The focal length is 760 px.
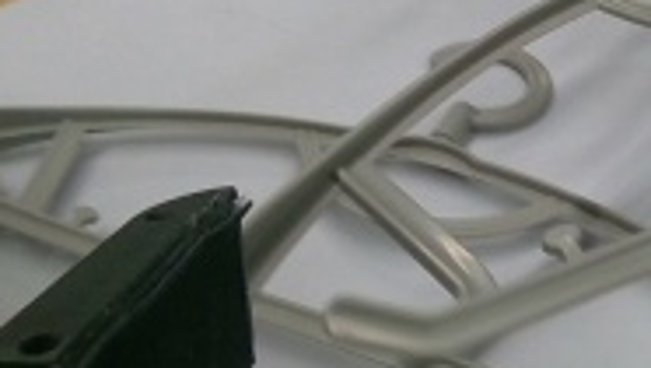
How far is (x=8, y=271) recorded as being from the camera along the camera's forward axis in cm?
32.4

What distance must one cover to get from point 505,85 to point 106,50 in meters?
0.206

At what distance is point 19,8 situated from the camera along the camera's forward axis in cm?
45.6

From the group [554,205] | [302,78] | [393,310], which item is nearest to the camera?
[393,310]

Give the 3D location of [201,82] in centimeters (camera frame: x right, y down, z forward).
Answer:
(-5.8, -5.0, 39.1)

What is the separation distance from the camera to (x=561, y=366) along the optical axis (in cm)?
25.4

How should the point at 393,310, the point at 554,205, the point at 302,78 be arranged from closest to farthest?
the point at 393,310 → the point at 554,205 → the point at 302,78

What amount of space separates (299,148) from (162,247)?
258 millimetres

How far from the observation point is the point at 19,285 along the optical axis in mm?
318

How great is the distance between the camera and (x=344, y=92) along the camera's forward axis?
37.0 centimetres

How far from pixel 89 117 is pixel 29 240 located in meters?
0.062

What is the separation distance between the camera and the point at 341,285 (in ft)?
0.965

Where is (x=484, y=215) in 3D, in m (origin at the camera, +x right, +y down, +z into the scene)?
(0.066, 0.013, 0.306)

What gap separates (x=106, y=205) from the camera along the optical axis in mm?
343

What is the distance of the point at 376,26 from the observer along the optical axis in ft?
1.324

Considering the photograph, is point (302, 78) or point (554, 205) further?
point (302, 78)

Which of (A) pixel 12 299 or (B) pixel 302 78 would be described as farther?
(B) pixel 302 78

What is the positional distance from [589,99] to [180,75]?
0.659 feet

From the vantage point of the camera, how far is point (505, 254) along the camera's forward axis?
0.958 ft

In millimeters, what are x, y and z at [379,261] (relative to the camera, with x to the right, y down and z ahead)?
(22, 30, 298)

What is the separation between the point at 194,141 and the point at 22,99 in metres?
0.095

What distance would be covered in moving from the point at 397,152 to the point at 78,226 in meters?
0.130

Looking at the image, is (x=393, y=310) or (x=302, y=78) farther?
(x=302, y=78)
